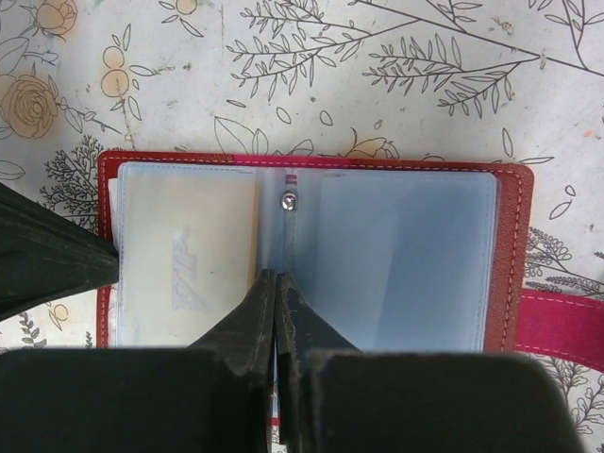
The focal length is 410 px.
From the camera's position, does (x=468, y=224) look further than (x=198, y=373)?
Yes

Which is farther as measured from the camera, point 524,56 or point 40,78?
point 40,78

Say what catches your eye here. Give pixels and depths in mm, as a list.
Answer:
- small snap stud [287,200]: 150 mm
- card holder [389,247]: 142 mm
- pale card [187,253]: 156 mm
- red strap [593,324]: 135 mm

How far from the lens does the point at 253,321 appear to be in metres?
0.095

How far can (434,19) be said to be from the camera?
0.139 meters

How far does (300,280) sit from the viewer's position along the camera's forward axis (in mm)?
150

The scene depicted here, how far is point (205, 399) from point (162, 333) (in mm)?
140

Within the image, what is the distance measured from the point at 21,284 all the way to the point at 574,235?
0.617 ft

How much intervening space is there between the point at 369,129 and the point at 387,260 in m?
0.046

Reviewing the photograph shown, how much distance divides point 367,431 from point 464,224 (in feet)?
0.393

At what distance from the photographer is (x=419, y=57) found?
14.1cm

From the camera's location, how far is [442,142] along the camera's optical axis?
142 millimetres

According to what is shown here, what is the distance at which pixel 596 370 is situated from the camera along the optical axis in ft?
0.450

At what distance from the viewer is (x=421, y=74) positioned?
141mm

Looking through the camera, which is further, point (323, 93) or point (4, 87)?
point (4, 87)

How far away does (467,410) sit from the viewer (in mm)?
31

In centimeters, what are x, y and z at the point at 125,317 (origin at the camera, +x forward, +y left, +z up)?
(16.3, 7.2, -3.7)

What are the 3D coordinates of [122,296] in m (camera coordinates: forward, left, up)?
(0.162, 0.074, -0.029)
